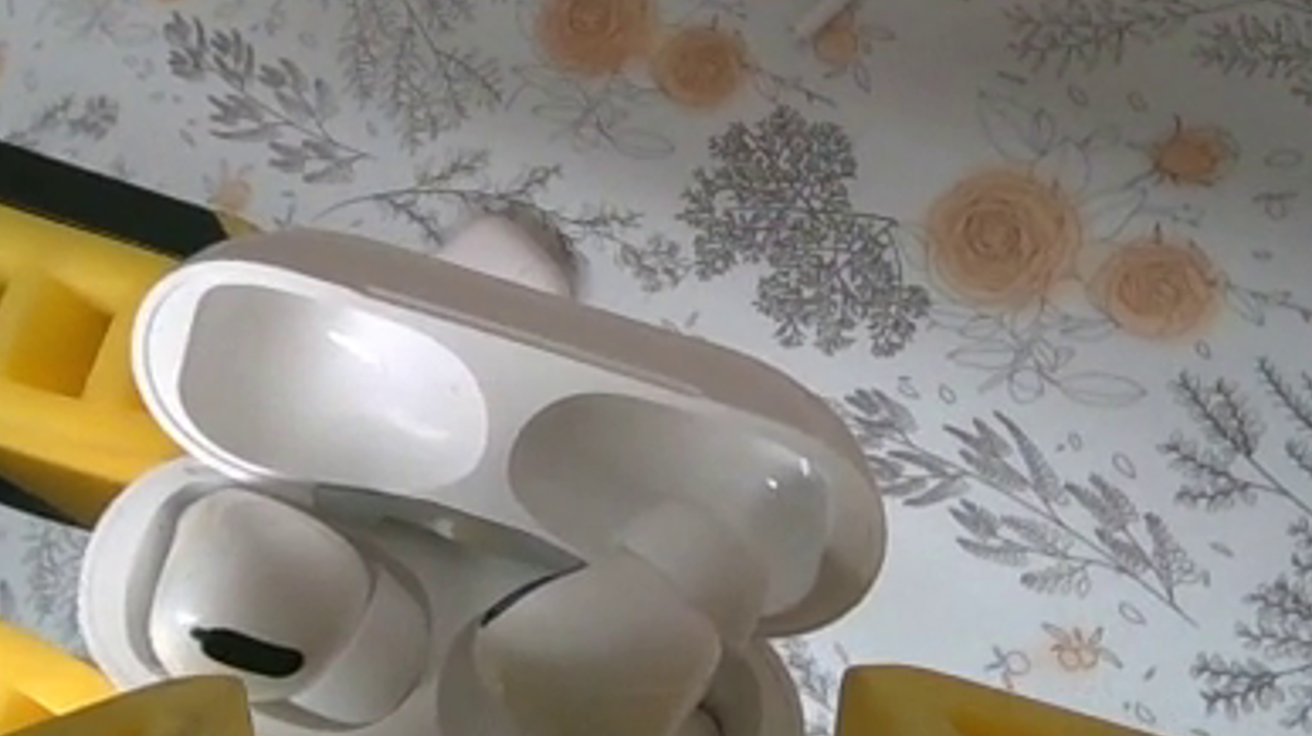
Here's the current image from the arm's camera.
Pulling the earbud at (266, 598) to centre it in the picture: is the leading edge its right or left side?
Right
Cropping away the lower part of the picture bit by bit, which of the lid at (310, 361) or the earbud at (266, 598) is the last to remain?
The lid
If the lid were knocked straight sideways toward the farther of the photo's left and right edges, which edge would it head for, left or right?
Right
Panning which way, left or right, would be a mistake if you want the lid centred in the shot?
Right
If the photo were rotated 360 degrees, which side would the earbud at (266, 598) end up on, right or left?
Left
